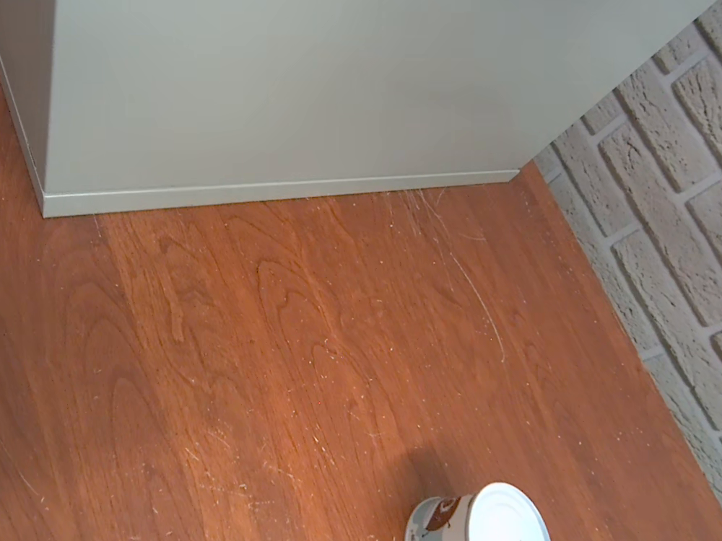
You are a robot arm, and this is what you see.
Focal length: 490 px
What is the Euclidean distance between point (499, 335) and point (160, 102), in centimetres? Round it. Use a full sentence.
In the real scene, point (499, 335) and point (160, 102) are separated by 37 cm, point to point.
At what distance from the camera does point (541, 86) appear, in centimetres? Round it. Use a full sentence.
From the lens, point (541, 86) is about 48 cm away.
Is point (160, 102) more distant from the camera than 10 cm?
yes
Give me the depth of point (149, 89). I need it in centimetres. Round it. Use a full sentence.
Relative to the camera, point (149, 89) sits at a depth of 26 cm.
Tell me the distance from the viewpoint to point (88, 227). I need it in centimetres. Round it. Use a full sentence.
The z-distance from the camera to point (88, 227) is 31 cm.
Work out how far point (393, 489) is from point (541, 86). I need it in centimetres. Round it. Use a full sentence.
From point (393, 489) to point (541, 86) it is 35 cm.
